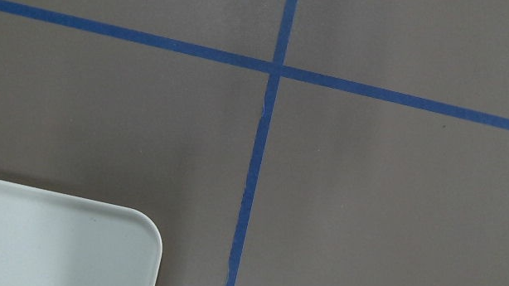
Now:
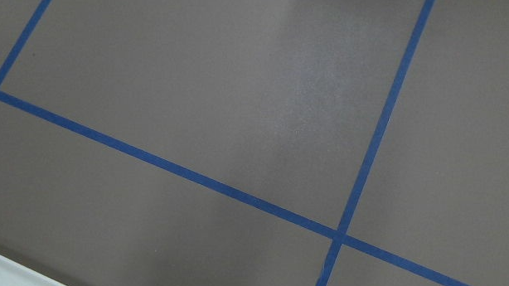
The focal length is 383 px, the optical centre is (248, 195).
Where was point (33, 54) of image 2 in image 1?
out of view
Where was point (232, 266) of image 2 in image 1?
[163, 123]
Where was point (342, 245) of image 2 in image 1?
[281, 78]
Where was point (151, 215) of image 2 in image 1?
[58, 82]
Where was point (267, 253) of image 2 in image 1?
[199, 101]
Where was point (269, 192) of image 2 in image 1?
[188, 32]
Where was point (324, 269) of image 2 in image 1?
[265, 107]
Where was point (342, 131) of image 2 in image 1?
out of view
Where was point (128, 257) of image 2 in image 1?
[43, 134]
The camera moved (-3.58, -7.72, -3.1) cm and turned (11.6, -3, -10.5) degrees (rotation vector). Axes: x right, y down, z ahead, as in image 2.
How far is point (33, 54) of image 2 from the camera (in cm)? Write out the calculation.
Same point in image 1: out of view, so can't triangulate
Depth by eye ≈ 42.1 cm
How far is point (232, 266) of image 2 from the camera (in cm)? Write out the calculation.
Same point in image 1: (163, 123)
Lens distortion: small
Without the rotation = (163, 123) rotated by (-11.6, 3, 10.5) degrees = (192, 189)
Parallax in y = 189 - 266 = -77 px
Pixels from centre = 189 - 195 = -6 px
Depth = (focal length × move down - pixels from centre × move ahead) / parallax = (383 × (-7.72) - (-6) × (-3.1)) / (-77) = (-2956.76 - 18.6) / (-77) = -2975.36 / (-77) = 38.6 cm
